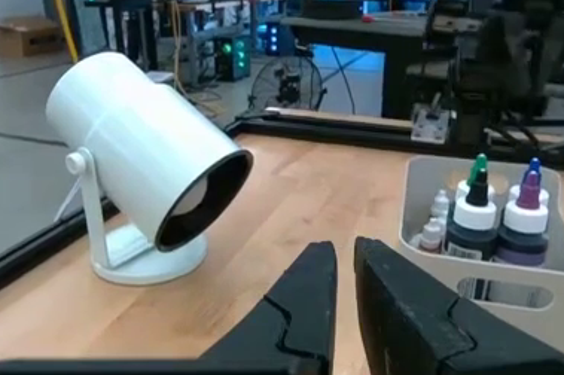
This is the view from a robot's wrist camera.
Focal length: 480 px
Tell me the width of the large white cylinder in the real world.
I'd say 15.9 cm.
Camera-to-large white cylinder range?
About 36.6 cm from the camera.
